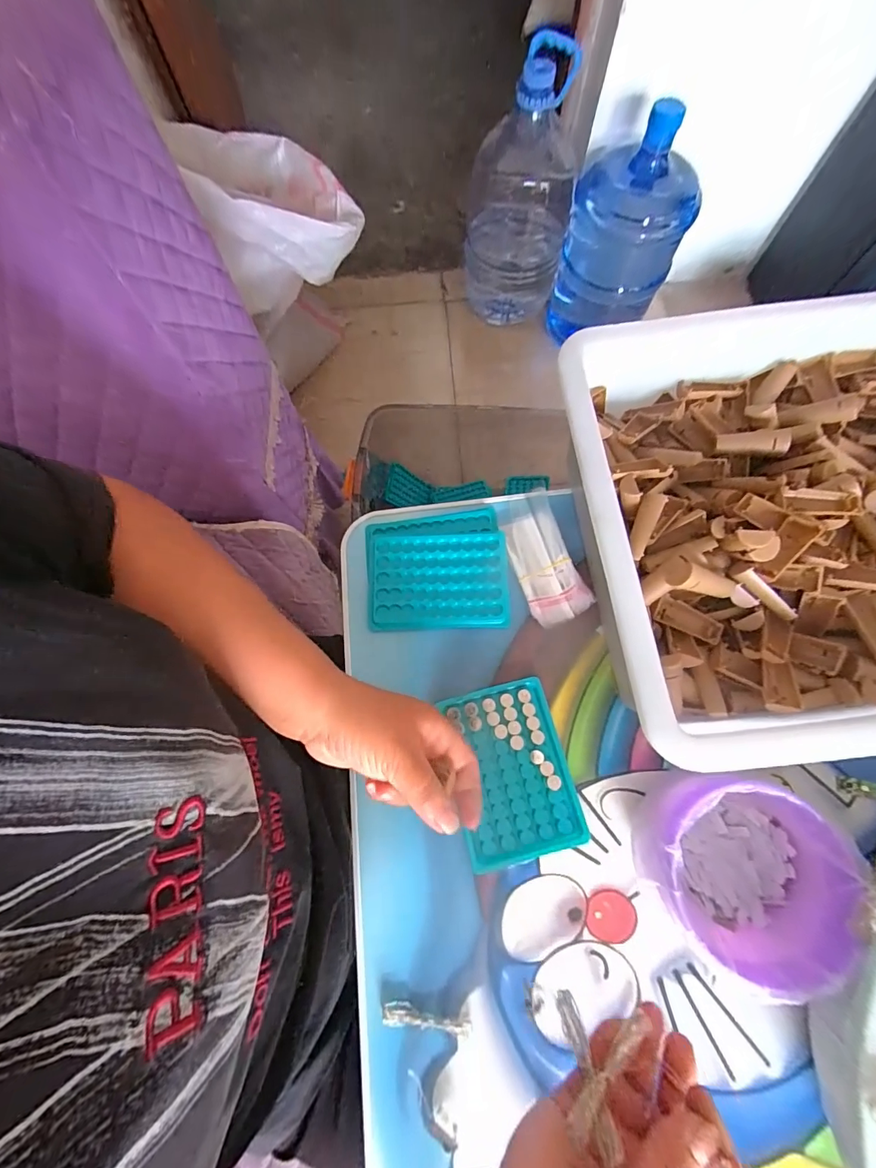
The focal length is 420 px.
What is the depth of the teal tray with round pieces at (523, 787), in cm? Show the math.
Edge pixels: (483, 689), (532, 861)
Actual span: about 14.8 cm
Apparent span = sqrt((532 - 483)^2 + (861 - 689)^2) = 179 px
Distance from the camera = focal length * actual span / apparent span = 420 * 14.8 / 179 = 34.7 cm
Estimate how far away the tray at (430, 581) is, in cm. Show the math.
Edge pixels: (369, 581), (508, 581)
Actual span: about 13.2 cm
Apparent span = 508 - 369 = 139 px
Distance from the camera = focal length * actual span / apparent span = 420 * 13.2 / 139 = 39.9 cm
